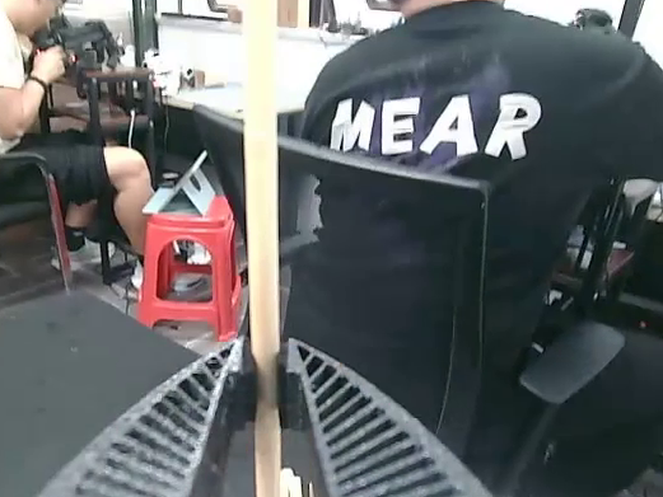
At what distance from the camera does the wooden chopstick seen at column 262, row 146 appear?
In this image, the depth of the wooden chopstick seen at column 262, row 146 is roughly 4.9 in.
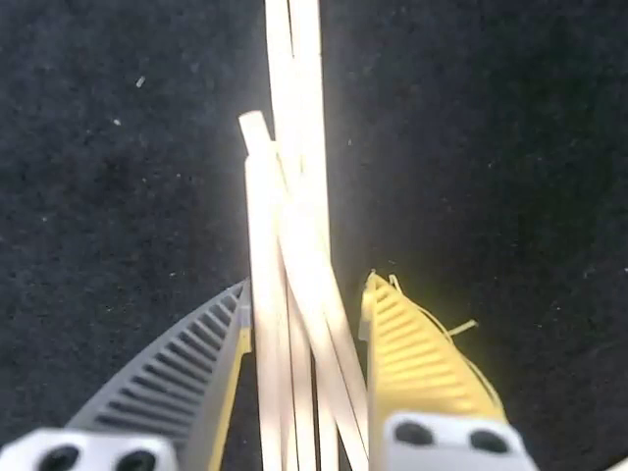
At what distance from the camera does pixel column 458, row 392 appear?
In this image, the depth of pixel column 458, row 392 is roughly 3.5 in.
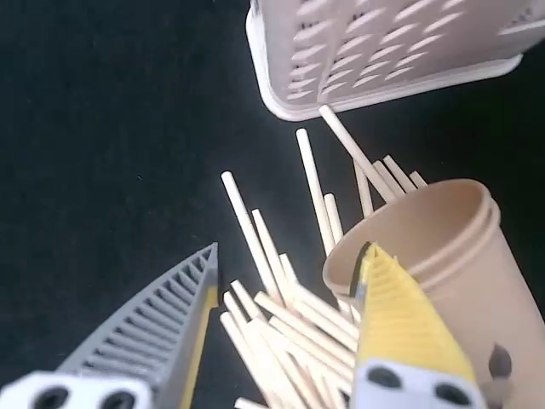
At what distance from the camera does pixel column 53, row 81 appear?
In this image, the depth of pixel column 53, row 81 is roughly 8.6 in.
